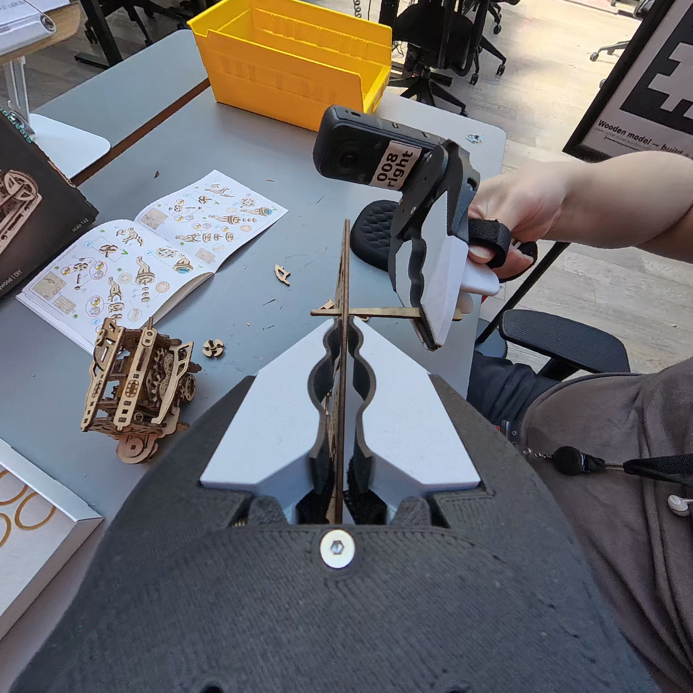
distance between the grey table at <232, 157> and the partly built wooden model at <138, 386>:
42.1 cm
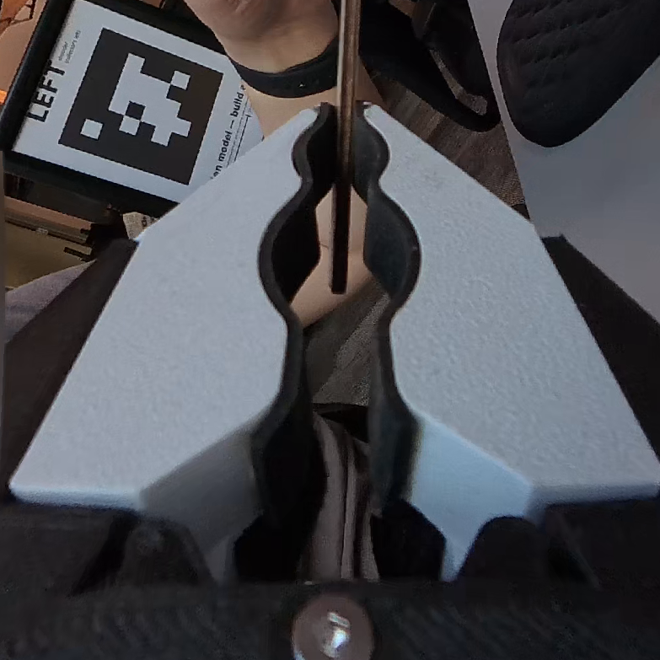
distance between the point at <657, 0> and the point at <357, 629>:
28.8 cm
